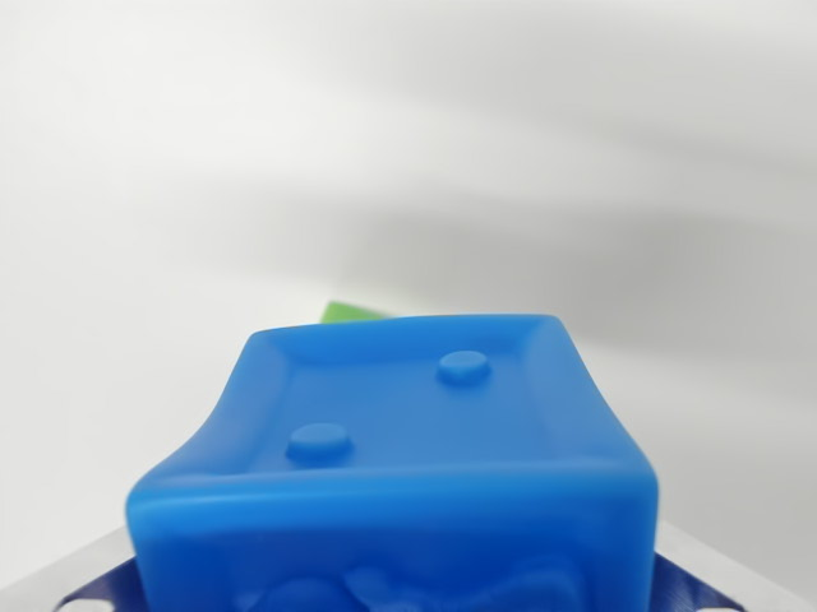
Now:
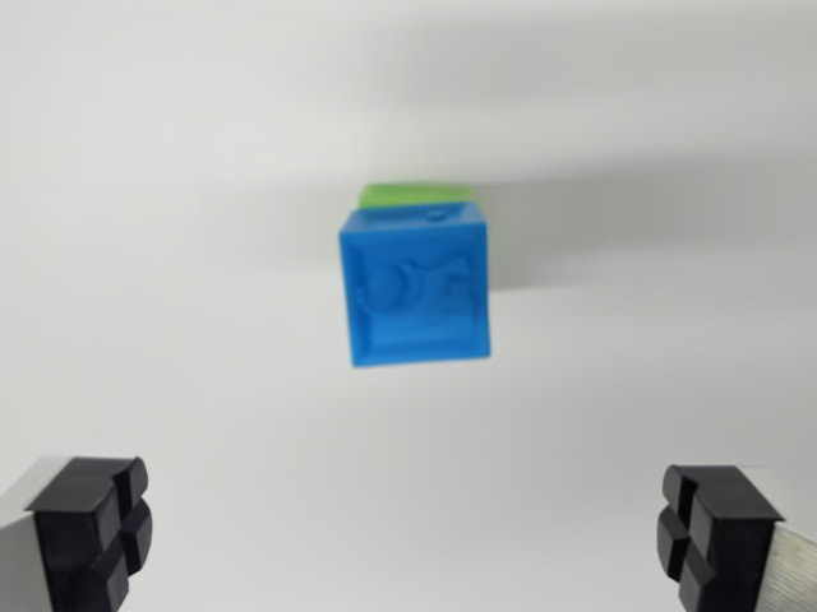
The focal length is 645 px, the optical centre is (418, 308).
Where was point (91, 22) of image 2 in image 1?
[59, 55]
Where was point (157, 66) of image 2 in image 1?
[125, 123]
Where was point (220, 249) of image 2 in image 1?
[148, 330]
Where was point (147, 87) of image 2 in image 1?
[108, 141]
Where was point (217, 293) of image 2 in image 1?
[133, 376]
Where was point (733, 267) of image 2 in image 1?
[689, 479]
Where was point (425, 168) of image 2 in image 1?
[397, 304]
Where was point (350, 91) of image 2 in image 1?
[336, 205]
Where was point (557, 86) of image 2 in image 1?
[557, 257]
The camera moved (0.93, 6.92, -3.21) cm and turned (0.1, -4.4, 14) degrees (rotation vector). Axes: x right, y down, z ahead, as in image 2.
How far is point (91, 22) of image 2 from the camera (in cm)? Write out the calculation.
Same point in image 1: (59, 55)
Lens distortion: small
With the camera's turn undone = (59, 55) rotated by (-0.1, 4.4, -14) degrees = (74, 151)
Disparity in y = 151 - 22 = 129 px
Pixels from centre = 151 - 308 = -157 px
Depth = (focal length * move down - pixels from centre * move ahead) / disparity = (645 * 6.92 - (-157) * (-3.21)) / 129 = (4463.4 - 503.97) / 129 = 3959.43 / 129 = 30.7 cm
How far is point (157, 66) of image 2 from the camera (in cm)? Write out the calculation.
Same point in image 1: (125, 123)
Lens distortion: small
With the camera's turn undone = (125, 123) rotated by (-0.1, 4.4, -14) degrees = (148, 198)
Disparity in y = 198 - 66 = 132 px
Pixels from centre = 198 - 308 = -110 px
Depth = (focal length * move down - pixels from centre * move ahead) / disparity = (645 * 6.92 - (-110) * (-3.21)) / 132 = (4463.4 - 353.1) / 132 = 4110.3 / 132 = 31.1 cm
